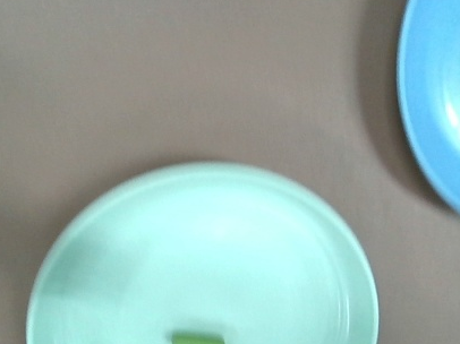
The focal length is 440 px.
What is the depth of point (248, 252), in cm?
25.8
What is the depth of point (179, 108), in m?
0.24
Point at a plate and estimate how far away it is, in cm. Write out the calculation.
Location: (222, 250)
Edges: (32, 294), (375, 294)
Size in the image = 375 − 32 = 343 px
Actual size ≈ 19.0 cm
Depth = focal length × actual size / size in the image = 440 × 19.0 / 343 = 24.4 cm
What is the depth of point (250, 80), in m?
0.24
